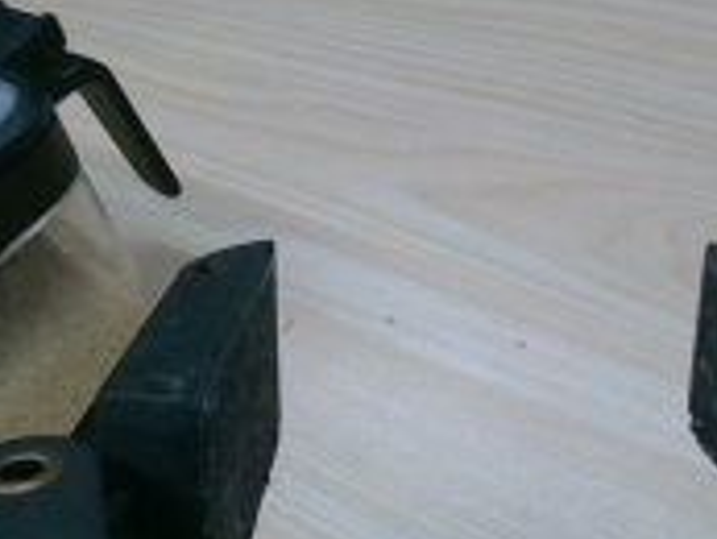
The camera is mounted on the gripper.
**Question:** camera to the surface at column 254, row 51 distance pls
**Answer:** ~352 mm.

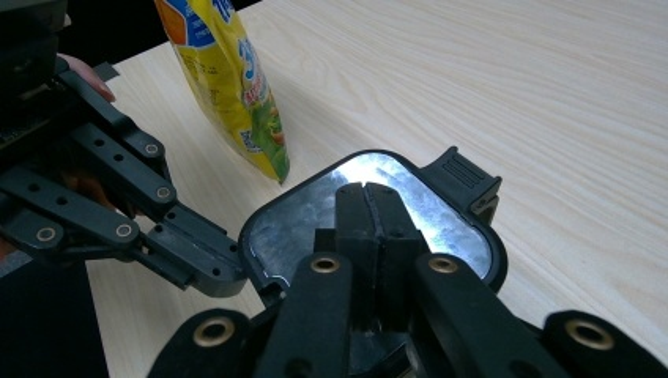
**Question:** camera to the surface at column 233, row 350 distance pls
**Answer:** ~53 mm.

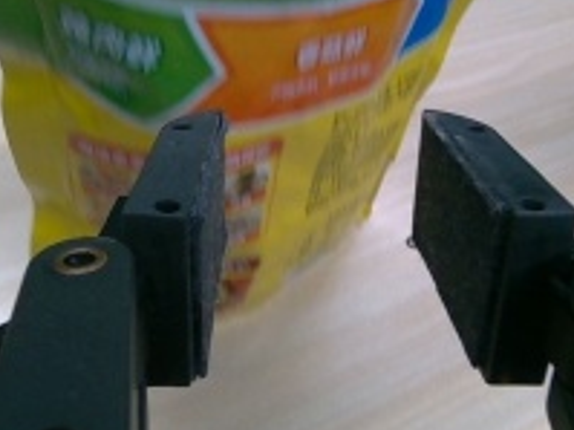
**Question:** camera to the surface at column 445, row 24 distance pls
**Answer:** ~174 mm.

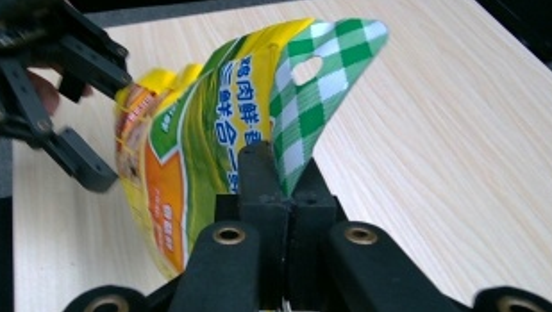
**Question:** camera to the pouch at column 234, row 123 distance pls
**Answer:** ~116 mm.

